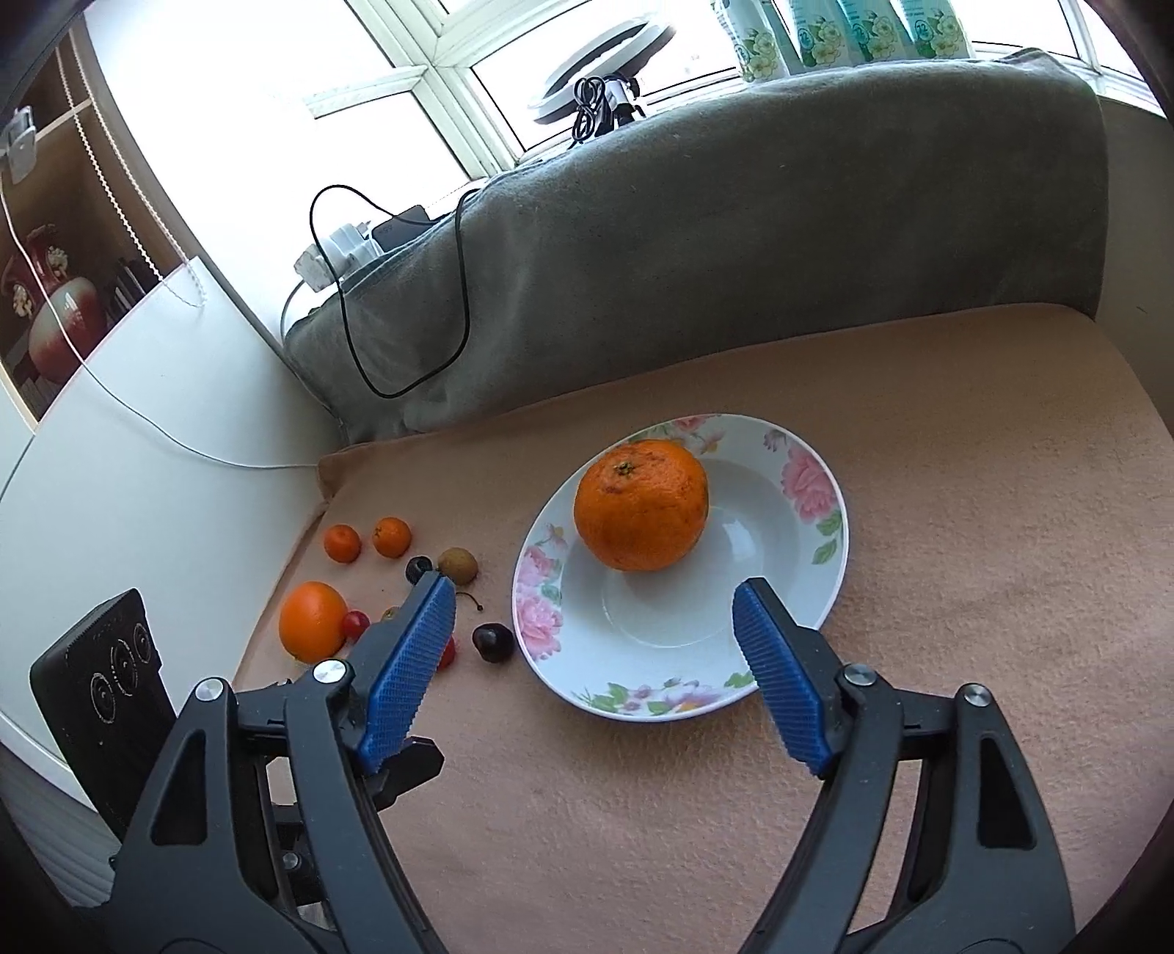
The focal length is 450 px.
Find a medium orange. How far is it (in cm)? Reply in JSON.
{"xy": [340, 541], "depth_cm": 40.7}
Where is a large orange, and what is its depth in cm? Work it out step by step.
Position in the image: (642, 501)
Opposite edges: (574, 505), (708, 505)
Size in the image = 708 - 574 = 134 px
Actual size ≈ 6.8 cm
Distance = focal length * actual size / size in the image = 450 * 6.8 / 134 = 22.8 cm
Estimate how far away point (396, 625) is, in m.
0.090
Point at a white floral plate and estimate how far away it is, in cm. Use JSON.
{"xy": [637, 647], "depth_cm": 21.3}
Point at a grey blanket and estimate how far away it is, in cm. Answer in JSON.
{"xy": [808, 203], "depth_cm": 21.4}
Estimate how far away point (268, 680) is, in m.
0.345
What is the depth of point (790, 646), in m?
0.079
